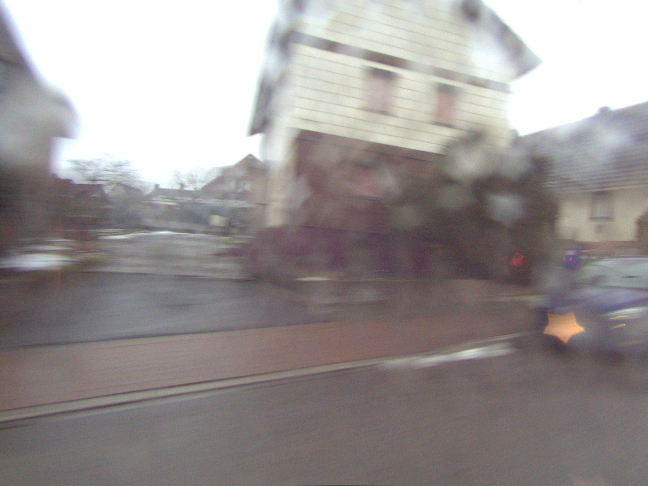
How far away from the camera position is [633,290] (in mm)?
5398

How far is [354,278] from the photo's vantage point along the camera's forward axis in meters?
8.47

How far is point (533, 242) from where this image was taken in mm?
10121

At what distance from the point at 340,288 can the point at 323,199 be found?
320cm

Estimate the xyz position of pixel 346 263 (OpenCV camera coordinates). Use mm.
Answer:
(532, 469, 9469)

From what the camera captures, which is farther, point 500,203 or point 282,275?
point 500,203

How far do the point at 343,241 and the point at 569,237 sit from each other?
14287mm

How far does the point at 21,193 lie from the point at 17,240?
73 centimetres

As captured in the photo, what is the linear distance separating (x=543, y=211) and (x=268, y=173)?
8894 mm

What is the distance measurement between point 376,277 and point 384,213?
1.46 m

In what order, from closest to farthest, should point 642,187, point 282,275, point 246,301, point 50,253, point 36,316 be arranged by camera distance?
1. point 36,316
2. point 246,301
3. point 282,275
4. point 50,253
5. point 642,187

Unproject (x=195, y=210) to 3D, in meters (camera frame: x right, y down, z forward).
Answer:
(-8.66, -2.12, 27.41)

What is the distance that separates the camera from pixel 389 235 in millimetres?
9745

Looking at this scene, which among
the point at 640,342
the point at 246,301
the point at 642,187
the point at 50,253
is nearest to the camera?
the point at 640,342

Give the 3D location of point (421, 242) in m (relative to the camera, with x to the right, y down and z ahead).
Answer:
(2.83, -0.01, 11.35)

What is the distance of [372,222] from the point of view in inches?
429

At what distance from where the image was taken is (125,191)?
19.4 meters

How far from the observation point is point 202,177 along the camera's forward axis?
3126cm

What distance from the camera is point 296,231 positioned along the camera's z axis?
10418mm

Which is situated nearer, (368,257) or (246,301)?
(246,301)

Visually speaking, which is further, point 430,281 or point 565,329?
point 430,281

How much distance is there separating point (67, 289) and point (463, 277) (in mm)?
8459

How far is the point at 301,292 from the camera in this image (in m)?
8.19
